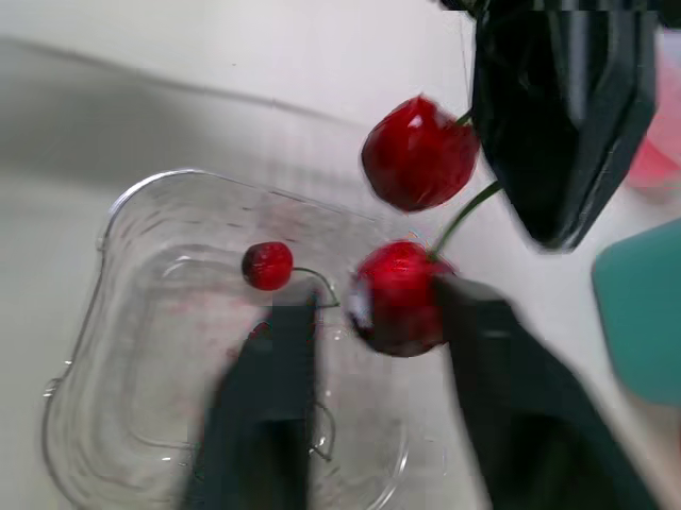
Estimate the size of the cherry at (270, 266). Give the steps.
True size ≈ 3.0 cm
Edge pixels: (242, 266), (292, 266)
Size in pixels = 292 - 242 = 50 px
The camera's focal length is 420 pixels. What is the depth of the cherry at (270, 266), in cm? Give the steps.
Depth = focal length × true size / size in pixels = 420 × 3.0 / 50 = 25.2 cm
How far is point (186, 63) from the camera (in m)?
0.305
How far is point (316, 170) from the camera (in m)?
0.324
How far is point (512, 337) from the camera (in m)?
0.071
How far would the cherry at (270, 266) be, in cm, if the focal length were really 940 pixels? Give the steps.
Depth = focal length × true size / size in pixels = 940 × 3.0 / 50 = 56.4 cm
